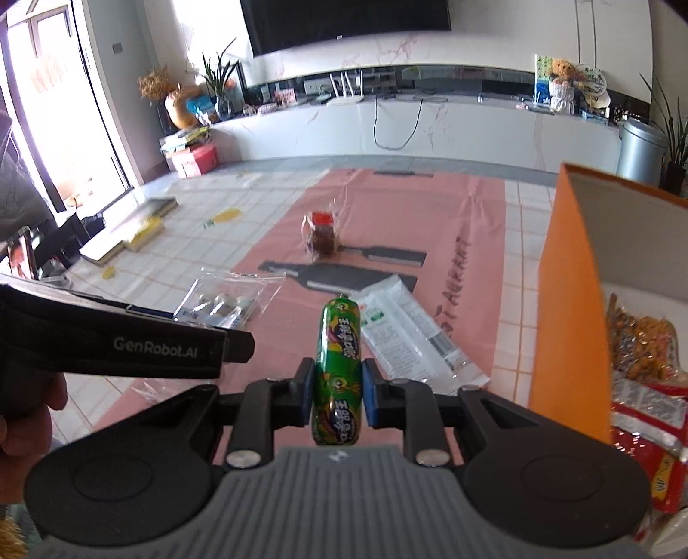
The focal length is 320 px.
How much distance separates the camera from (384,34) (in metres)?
1.352

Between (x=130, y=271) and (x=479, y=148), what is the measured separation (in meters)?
1.567

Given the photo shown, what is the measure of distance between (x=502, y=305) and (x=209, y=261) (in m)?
0.344

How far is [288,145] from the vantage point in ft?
5.954

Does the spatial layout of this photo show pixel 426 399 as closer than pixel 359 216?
Yes

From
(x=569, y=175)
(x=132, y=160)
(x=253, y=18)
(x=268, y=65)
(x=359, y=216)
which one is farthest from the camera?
(x=132, y=160)

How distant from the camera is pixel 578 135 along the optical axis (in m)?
1.102

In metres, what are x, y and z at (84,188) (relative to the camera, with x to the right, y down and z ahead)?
(-2.442, -0.966, 2.270)

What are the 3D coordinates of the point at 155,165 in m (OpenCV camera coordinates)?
(-1.612, -1.084, 2.346)

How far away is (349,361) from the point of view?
0.445 feet

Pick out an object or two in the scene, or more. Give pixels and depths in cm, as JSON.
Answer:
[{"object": "orange box", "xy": [572, 310], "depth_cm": 14.2}, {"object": "green sausage", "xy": [338, 370], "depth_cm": 13.2}, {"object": "white flat packet", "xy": [413, 331], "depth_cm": 24.3}]

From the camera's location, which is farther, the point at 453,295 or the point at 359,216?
the point at 359,216

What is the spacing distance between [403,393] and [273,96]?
2307 millimetres

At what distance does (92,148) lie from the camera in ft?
6.764

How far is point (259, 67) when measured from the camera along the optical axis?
1746 millimetres

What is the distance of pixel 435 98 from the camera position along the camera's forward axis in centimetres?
139.3

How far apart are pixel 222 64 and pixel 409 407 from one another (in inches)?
96.41

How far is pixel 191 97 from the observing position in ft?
6.187
